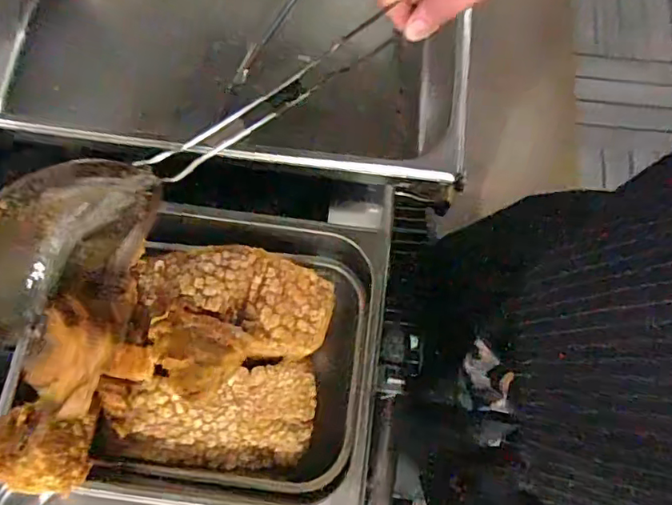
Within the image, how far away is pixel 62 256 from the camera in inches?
17.84

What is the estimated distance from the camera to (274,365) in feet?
1.764

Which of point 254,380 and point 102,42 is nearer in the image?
point 254,380

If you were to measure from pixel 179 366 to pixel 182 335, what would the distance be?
1.20 inches

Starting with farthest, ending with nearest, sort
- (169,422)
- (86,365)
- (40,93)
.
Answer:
(40,93) > (169,422) > (86,365)

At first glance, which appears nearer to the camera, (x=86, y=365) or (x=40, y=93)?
(x=86, y=365)

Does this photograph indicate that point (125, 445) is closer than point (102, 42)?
Yes

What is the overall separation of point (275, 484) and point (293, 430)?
4.7 centimetres

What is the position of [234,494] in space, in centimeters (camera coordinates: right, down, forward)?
(-9.0, 21.0, 50.9)

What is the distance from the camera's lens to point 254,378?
0.528 metres

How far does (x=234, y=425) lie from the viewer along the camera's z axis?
1.701ft

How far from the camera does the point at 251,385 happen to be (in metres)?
0.524

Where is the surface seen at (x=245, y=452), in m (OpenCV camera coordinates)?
(-0.082, 0.179, 0.522)

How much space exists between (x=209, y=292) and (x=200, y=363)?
0.221 ft

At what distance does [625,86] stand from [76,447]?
1.717m

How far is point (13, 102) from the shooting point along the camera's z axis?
639 mm

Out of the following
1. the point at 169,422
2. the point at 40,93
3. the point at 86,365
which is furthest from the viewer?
the point at 40,93

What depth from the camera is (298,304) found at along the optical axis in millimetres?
547

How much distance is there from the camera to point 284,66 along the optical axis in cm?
69.1

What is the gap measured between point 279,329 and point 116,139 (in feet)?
0.767

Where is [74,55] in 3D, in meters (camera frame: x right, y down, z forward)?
(-0.309, -0.232, 0.663)

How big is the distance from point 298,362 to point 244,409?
0.064m

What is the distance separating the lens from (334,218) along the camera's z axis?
2.319 feet
